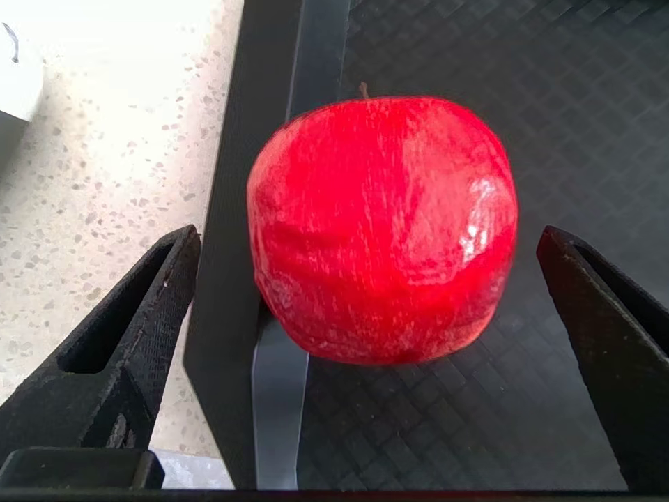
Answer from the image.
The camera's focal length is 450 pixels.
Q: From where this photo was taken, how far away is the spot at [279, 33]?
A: About 0.189 meters from the camera.
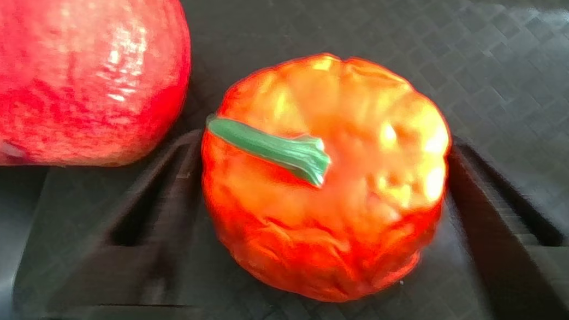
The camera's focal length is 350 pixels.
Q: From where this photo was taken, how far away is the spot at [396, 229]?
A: About 0.088 meters from the camera.
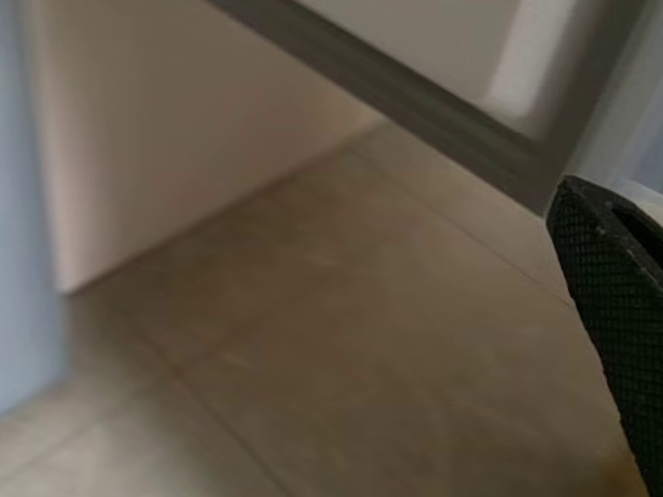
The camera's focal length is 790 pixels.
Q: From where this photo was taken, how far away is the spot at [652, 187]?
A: About 0.338 meters from the camera.
